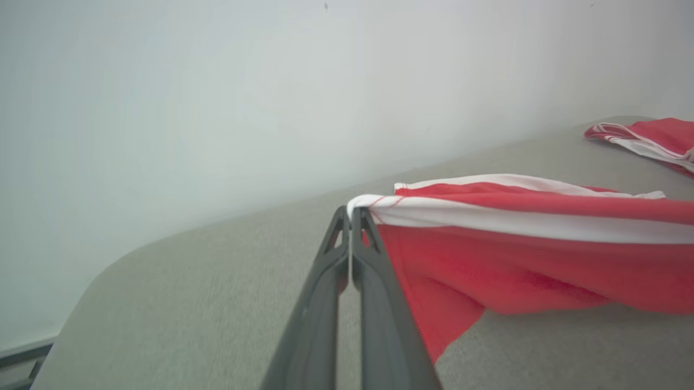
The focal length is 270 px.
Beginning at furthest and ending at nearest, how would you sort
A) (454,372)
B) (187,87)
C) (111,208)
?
(111,208) → (187,87) → (454,372)

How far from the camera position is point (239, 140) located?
49.2cm

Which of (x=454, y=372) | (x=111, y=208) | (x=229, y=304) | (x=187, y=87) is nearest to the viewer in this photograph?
(x=454, y=372)

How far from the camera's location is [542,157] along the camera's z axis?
43.7 cm

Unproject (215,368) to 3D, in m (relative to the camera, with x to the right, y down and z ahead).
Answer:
(-0.119, 0.145, 0.232)

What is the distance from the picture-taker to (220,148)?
0.490 m

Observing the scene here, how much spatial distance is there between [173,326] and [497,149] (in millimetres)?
575

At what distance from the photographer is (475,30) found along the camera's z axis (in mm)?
499

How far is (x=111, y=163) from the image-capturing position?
45.4 cm

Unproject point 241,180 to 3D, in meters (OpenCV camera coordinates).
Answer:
(-0.217, -0.053, 0.533)

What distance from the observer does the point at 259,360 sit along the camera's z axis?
231 mm

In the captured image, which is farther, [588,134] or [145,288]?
[588,134]

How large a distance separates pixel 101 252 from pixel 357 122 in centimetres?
59.8

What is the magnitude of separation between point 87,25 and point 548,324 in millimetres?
672

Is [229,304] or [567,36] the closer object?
[229,304]

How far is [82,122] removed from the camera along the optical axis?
41.3 centimetres

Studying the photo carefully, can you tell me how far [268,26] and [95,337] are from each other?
1.582ft

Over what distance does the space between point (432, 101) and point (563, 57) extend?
329 millimetres

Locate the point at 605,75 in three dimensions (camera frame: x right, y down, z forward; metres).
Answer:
(0.636, -0.327, 0.628)

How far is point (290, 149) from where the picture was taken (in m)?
0.526

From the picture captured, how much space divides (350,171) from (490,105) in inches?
13.80

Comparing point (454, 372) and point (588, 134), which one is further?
point (588, 134)

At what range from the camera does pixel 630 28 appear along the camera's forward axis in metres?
0.577
